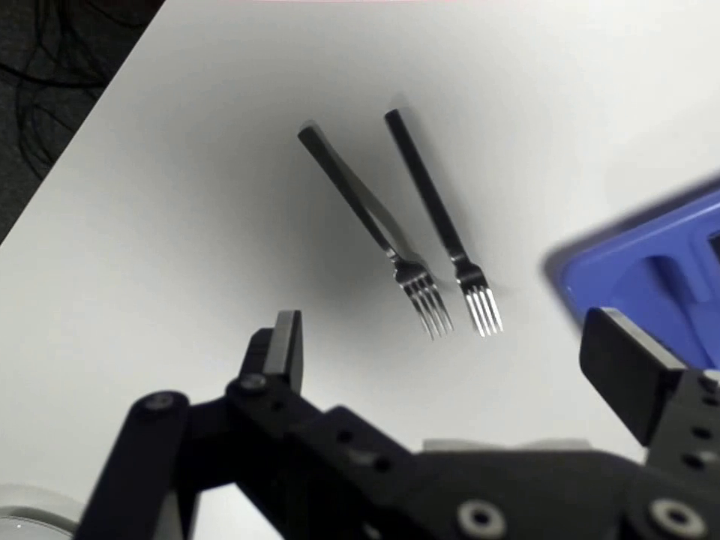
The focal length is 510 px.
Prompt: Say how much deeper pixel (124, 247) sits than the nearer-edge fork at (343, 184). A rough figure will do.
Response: about 7 centimetres

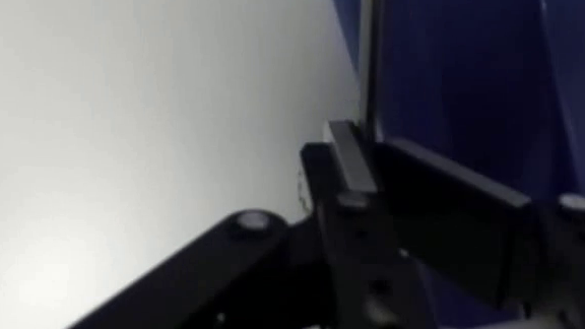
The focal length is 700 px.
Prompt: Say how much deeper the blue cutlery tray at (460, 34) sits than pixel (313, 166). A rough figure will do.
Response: about 12 centimetres

